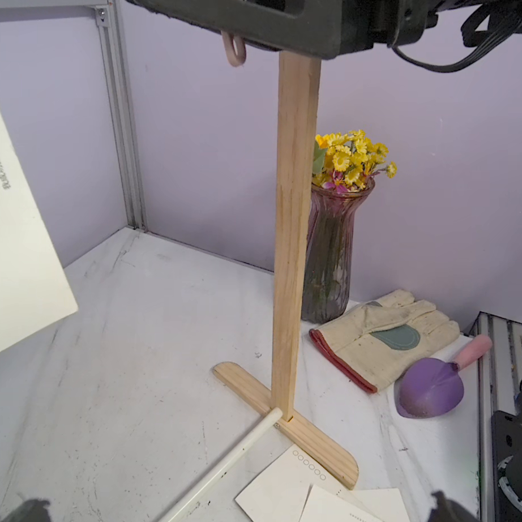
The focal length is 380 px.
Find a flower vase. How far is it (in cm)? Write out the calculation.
Pixel: (328, 274)
Opposite edges: (330, 320), (342, 193)
Size in pixels = sqrt((342 - 330)^2 + (320 - 193)^2) = 128 px
Real size: about 19.8 cm
Depth = focal length * real size / size in pixels = 380 * 19.8 / 128 = 58.8 cm
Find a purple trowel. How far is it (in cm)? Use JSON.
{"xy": [429, 387], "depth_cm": 51.3}
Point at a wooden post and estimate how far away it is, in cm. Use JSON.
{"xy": [301, 68], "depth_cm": 25.8}
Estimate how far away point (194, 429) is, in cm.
47.3
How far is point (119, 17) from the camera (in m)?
0.661
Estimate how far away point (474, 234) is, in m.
0.610
